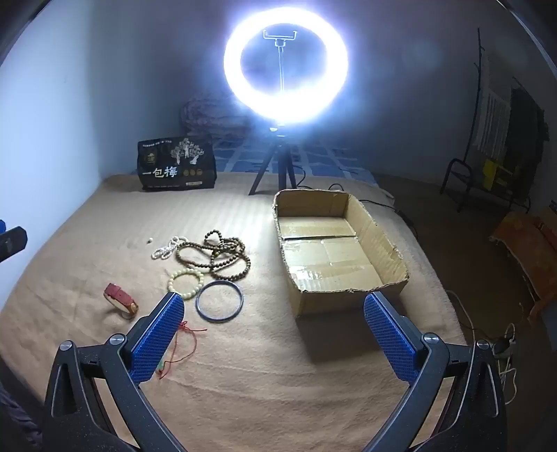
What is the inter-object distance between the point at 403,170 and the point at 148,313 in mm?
2016

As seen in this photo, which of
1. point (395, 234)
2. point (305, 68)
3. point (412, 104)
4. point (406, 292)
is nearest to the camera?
point (406, 292)

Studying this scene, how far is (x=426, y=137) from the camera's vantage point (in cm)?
136.9

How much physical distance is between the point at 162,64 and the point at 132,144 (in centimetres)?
49.8

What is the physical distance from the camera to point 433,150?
55.78 inches

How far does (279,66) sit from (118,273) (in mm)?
513

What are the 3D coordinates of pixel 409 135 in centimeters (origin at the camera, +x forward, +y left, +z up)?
(140.3, -113.9, 80.6)

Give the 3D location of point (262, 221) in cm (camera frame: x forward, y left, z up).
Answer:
(45.8, 2.5, 2.1)

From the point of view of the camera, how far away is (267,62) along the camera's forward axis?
35.0 centimetres

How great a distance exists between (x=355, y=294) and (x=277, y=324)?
0.357ft

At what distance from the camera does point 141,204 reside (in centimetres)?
50.2

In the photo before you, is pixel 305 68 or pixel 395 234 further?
pixel 395 234

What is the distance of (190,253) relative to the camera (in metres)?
0.37

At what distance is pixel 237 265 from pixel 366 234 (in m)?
0.24

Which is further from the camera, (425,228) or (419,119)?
(419,119)

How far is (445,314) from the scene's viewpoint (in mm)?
260

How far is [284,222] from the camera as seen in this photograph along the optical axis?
0.44 m

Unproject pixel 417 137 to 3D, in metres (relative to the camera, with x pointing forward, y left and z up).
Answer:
(1.394, -1.223, 0.800)

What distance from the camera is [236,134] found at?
113.8 centimetres

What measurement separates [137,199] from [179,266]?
332 mm

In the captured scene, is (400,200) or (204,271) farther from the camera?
(400,200)

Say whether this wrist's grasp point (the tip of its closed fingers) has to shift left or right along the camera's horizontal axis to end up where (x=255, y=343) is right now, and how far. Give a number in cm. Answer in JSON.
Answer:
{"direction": "left", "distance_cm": 2.4}

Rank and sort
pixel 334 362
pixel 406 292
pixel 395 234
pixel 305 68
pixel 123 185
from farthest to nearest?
pixel 123 185 > pixel 395 234 > pixel 305 68 > pixel 406 292 > pixel 334 362

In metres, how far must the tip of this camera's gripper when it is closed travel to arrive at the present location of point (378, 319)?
0.07

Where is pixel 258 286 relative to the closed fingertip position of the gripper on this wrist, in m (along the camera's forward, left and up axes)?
(0.186, 0.024, -0.047)

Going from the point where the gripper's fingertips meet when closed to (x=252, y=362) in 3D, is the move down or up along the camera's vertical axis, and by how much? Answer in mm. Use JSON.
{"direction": "down", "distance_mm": 120}

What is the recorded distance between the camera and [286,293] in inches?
12.09
